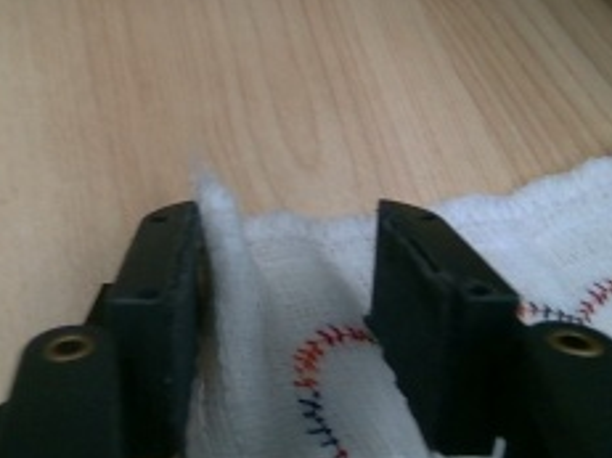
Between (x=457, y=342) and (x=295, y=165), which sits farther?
(x=295, y=165)

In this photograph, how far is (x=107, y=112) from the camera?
12.2 centimetres

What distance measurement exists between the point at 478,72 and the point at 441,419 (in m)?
0.11

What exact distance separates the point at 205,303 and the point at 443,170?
7.3 centimetres

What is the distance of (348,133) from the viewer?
5.38 inches

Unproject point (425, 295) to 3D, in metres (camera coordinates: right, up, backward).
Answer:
(0.015, -0.009, -0.077)

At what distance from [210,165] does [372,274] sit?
0.04 metres

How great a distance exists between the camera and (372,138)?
138 mm

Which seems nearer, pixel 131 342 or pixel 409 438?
pixel 131 342

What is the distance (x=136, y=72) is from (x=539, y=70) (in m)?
0.11

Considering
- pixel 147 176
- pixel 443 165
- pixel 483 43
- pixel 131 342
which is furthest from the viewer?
pixel 483 43

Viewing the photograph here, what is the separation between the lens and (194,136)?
0.413 feet

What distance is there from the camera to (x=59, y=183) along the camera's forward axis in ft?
0.37

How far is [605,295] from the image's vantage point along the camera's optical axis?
0.14 m

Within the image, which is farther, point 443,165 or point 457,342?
point 443,165

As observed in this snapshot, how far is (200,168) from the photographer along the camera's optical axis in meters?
0.12

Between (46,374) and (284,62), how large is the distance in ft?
0.34

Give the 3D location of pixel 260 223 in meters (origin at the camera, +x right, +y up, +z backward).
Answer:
(-0.010, 0.001, -0.120)

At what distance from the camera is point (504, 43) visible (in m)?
0.16

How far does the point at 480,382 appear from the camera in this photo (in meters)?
0.07

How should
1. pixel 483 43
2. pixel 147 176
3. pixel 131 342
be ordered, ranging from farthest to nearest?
pixel 483 43 > pixel 147 176 > pixel 131 342

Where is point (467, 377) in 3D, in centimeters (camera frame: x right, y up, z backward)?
(1.9, -1.8, -7.3)

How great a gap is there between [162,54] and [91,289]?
6.0 centimetres
